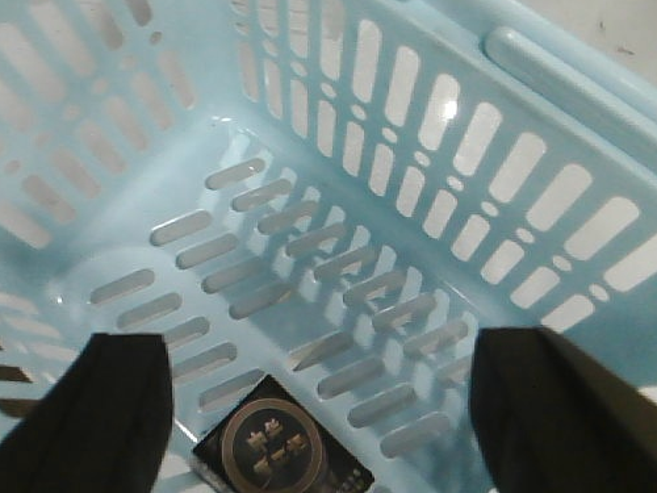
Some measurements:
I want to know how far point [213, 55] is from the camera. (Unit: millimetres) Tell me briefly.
Estimated at 352 millimeters.
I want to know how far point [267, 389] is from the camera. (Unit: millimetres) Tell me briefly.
Estimated at 329 millimeters.
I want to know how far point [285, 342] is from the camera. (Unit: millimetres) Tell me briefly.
Estimated at 362 millimeters.
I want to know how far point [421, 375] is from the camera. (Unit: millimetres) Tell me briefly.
Estimated at 357 millimeters.
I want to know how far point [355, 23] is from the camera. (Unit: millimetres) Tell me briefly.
Estimated at 257 millimeters.
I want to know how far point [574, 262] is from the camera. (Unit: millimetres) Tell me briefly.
Estimated at 278 millimeters.
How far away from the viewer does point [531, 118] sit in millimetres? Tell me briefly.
About 230 millimeters.
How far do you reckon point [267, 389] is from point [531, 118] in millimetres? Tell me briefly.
Somewhere around 184 millimeters.
